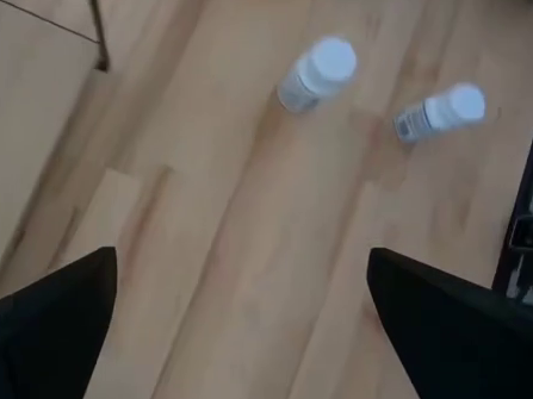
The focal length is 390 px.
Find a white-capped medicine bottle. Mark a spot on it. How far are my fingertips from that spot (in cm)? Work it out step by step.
Where the fingertips would meet: at (249, 268), depth ~ 11.0 cm
White-capped medicine bottle: at (321, 74), depth ~ 35.7 cm
Ahead = object depth - fingertip depth = 35.7 - 11.0 = 24.7 cm
Right of the fingertips ~ 9.0 cm
Down from the fingertips ~ -13.7 cm
Distance = sqrt(ahead**2 + right**2 + down**2) = sqrt(24.7**2 + 9.0**2 + (-13.7)**2) = 29.6 cm
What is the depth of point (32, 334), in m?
0.06
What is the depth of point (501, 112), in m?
0.49
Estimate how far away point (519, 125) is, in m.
0.49
